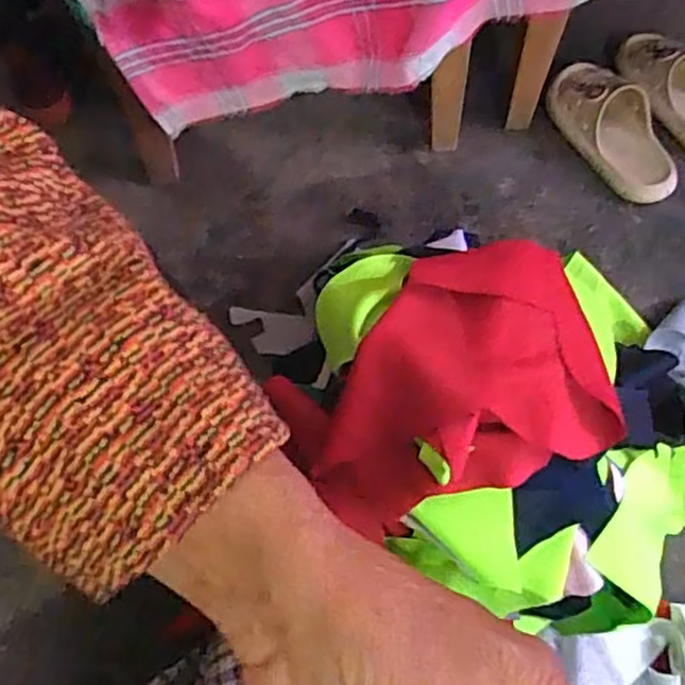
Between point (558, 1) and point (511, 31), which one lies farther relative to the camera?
point (511, 31)

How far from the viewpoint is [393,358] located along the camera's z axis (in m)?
0.544

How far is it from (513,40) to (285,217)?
0.351 m

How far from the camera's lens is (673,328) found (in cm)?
76.9

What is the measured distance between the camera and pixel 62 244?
9.49 inches

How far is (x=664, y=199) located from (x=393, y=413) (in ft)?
1.765

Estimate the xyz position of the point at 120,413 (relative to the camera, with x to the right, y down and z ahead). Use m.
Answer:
(-0.064, 0.020, 0.220)

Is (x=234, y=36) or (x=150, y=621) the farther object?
(x=234, y=36)

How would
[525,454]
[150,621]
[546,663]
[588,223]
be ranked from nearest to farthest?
[546,663] → [525,454] → [150,621] → [588,223]

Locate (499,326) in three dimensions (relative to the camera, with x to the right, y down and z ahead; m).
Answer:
(0.116, -0.012, 0.546)

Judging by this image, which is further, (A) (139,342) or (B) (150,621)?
(B) (150,621)

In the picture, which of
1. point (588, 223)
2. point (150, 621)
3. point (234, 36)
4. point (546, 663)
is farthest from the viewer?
point (588, 223)

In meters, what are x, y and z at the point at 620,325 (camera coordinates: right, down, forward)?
(0.295, -0.018, 0.783)

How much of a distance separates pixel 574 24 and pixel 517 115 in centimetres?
18.6

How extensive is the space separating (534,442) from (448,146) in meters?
0.512

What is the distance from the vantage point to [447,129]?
35.89 inches

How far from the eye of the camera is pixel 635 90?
87.6 centimetres

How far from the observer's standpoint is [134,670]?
2.117 ft

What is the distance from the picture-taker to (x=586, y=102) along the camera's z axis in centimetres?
89.6

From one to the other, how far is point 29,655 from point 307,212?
52.9 cm

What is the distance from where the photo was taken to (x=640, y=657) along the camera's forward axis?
60.4 centimetres

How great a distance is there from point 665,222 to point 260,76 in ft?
1.630

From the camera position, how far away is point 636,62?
0.955 m
